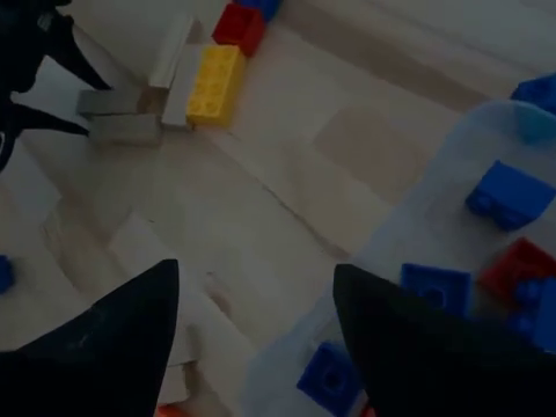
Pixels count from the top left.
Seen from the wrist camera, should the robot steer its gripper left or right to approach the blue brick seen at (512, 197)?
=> Right
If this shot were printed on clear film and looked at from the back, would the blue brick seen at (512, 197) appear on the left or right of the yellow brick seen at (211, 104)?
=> Left
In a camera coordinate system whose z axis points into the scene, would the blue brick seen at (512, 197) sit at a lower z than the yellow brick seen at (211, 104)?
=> Yes
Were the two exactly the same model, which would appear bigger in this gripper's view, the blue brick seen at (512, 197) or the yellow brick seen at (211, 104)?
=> The blue brick
